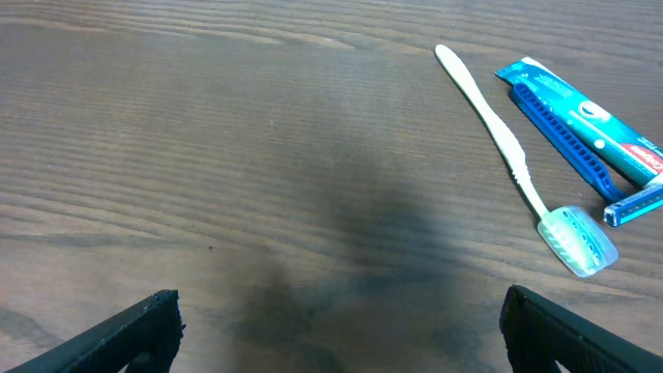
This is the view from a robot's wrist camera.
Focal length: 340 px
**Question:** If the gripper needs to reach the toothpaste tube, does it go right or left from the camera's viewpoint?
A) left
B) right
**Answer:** B

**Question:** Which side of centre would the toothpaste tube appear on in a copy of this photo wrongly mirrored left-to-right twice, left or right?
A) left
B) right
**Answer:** B

